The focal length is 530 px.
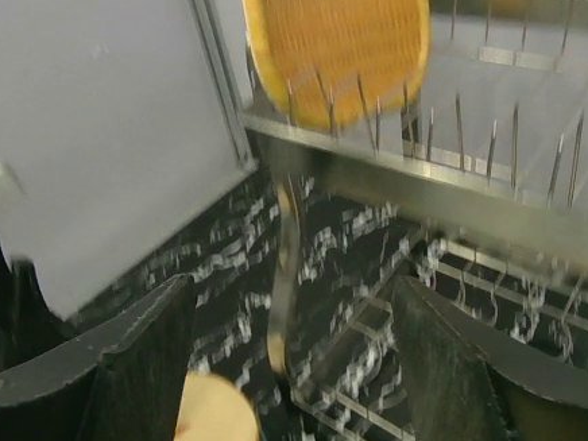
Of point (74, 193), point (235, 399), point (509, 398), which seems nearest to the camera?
point (509, 398)

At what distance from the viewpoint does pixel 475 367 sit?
0.08 m

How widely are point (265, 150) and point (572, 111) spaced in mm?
412

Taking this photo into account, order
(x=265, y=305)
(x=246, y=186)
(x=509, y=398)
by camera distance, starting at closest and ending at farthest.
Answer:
(x=509, y=398) → (x=265, y=305) → (x=246, y=186)

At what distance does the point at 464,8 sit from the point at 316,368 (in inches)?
16.01

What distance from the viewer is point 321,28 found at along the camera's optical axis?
1.091 ft

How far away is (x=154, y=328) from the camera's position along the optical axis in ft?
0.34

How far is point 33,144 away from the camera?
721mm

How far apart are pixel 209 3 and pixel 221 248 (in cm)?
38.8

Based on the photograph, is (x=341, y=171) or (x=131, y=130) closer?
(x=341, y=171)

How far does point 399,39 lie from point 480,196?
0.658ft

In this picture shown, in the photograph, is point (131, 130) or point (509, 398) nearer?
point (509, 398)

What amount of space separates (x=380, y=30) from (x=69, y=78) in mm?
510

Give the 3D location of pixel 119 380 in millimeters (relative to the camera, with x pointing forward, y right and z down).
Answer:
(85, -28, 26)

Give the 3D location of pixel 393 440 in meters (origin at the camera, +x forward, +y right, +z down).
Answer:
(0.531, 0.100, 0.222)

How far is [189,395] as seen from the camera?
54.9 cm

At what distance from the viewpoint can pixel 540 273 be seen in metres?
0.66

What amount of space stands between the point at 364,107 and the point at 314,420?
357 millimetres

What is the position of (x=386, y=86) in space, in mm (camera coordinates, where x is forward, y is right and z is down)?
(386, 68, -98)

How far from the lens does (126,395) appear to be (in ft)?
0.29

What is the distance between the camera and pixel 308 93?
1.043 ft

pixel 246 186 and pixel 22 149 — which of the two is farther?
pixel 246 186

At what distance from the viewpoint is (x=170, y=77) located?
0.85 m
